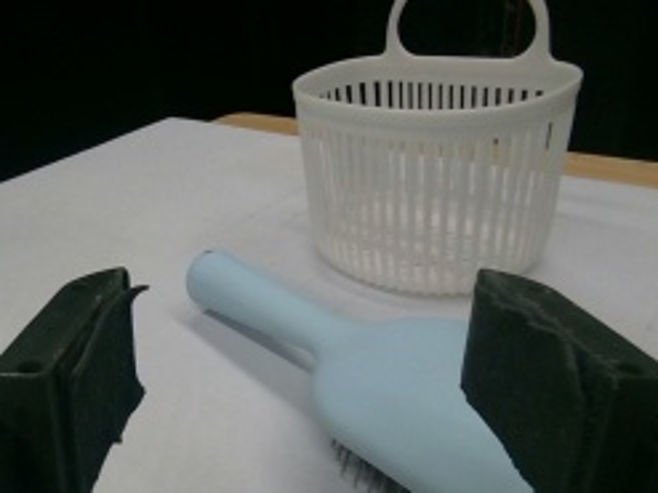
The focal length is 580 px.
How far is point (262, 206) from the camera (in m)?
0.408
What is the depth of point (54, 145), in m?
0.922
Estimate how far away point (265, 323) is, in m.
0.249
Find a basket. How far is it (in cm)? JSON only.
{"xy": [432, 131], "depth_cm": 23.1}
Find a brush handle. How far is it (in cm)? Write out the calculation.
Location: (230, 289)
Endpoints: (256, 329), (279, 284)
Apparent span = √((279 − 256)² + (329 − 284)²) = 51 px
True span ≈ 2.2 cm
Depth = focal length × true span ÷ apparent span = 580 × 2.2 ÷ 51 = 25.0 cm
